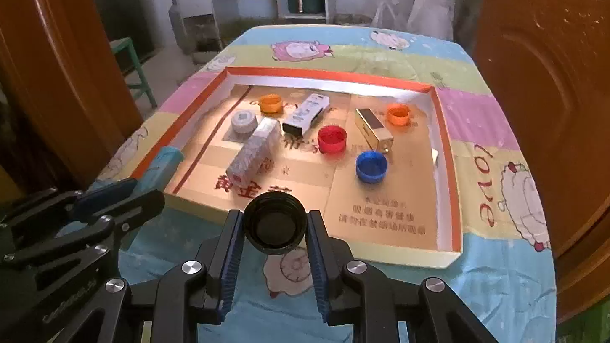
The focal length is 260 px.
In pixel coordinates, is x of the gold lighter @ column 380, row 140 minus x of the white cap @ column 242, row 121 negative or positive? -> positive
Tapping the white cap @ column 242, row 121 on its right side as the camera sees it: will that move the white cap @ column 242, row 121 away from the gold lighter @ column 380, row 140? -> yes
